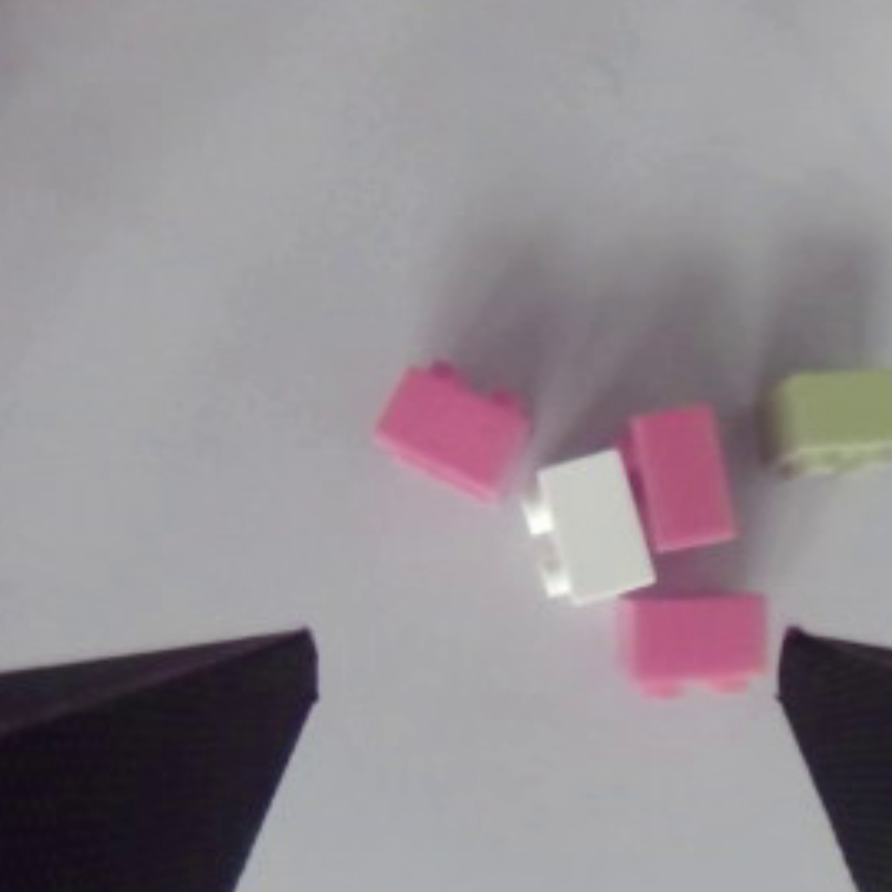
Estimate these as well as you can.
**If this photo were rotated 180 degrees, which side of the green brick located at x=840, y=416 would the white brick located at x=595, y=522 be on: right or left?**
Right

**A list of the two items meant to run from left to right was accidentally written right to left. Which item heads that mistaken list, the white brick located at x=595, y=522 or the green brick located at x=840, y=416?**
The green brick

